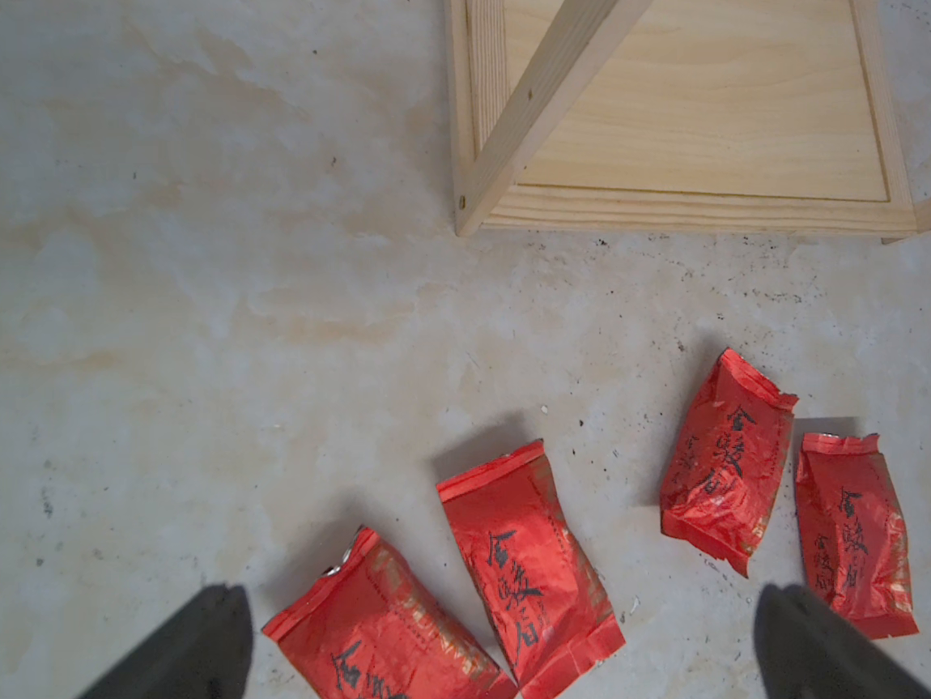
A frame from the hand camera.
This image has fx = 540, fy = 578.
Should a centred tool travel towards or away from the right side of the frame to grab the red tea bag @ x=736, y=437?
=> Towards
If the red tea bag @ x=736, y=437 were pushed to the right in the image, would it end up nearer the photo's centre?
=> No
